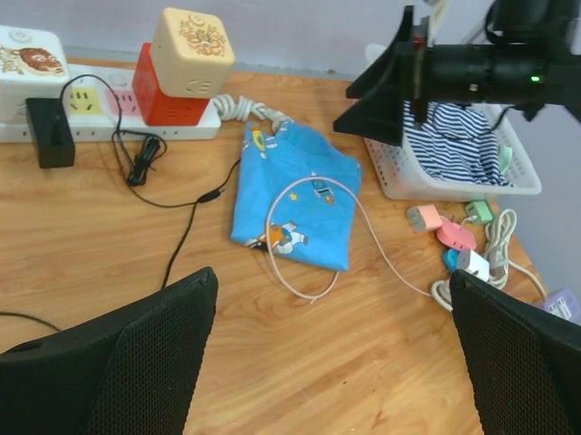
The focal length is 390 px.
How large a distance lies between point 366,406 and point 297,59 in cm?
53.4

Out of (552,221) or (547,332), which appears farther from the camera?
(552,221)

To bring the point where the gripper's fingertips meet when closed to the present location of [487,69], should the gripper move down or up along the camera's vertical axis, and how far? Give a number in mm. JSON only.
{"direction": "up", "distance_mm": 158}

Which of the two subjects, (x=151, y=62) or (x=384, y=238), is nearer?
(x=151, y=62)

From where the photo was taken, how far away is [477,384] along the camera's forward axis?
11.1 centimetres

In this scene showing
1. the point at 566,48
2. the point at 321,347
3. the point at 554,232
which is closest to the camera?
the point at 566,48

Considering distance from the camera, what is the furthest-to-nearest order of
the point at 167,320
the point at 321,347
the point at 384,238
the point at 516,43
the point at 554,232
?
the point at 554,232 → the point at 384,238 → the point at 321,347 → the point at 516,43 → the point at 167,320

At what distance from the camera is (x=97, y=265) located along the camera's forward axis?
0.374m

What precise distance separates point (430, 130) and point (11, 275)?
0.613m

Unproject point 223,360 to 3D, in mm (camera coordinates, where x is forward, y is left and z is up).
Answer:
(383, 63, -138)

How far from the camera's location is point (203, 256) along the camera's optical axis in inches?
16.73

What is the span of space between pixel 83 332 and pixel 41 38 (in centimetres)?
35.5

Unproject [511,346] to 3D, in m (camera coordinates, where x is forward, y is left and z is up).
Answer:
(0.089, -0.053, -0.031)

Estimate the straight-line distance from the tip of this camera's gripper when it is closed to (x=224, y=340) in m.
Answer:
0.276

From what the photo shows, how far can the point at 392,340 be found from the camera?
1.591 ft

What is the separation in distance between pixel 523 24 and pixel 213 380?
42.5cm

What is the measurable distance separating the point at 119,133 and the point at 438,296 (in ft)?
1.477

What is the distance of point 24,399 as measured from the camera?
62 mm

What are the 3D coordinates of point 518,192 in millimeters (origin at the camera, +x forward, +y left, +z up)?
(622, -385, 42)

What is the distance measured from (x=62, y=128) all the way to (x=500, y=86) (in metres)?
0.389

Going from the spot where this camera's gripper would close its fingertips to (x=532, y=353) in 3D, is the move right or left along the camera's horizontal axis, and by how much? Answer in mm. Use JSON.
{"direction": "right", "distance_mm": 37}

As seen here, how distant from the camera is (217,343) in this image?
388 mm

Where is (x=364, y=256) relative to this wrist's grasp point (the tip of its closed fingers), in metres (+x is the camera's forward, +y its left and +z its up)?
(0.382, -0.087, -0.033)

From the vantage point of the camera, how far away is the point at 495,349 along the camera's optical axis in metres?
0.097

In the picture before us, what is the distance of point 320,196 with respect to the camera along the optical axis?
0.515m

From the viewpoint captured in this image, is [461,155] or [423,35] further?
[461,155]

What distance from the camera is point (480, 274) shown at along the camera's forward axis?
1.830 feet
